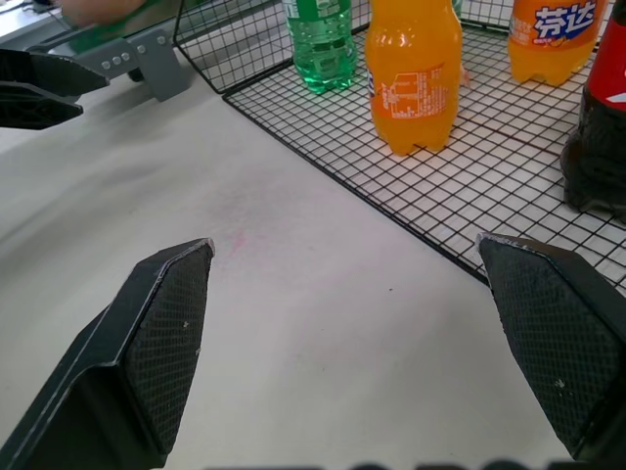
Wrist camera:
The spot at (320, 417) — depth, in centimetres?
Maybe 17.1 centimetres.
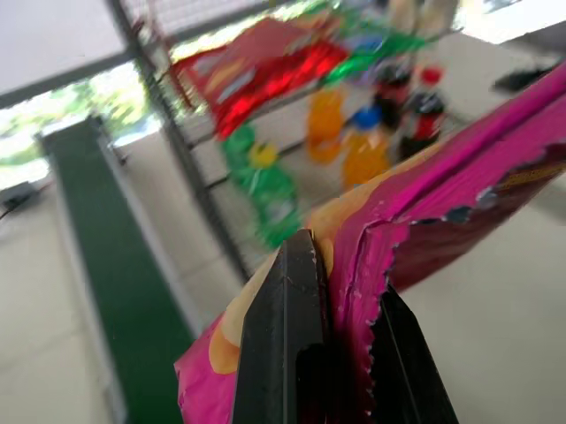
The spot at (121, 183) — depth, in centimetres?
Maybe 52.1 centimetres.
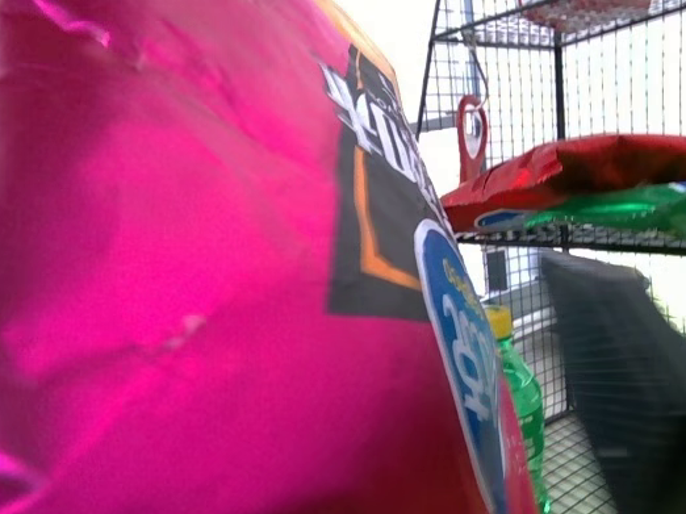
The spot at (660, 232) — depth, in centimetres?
Maybe 23.5 centimetres.
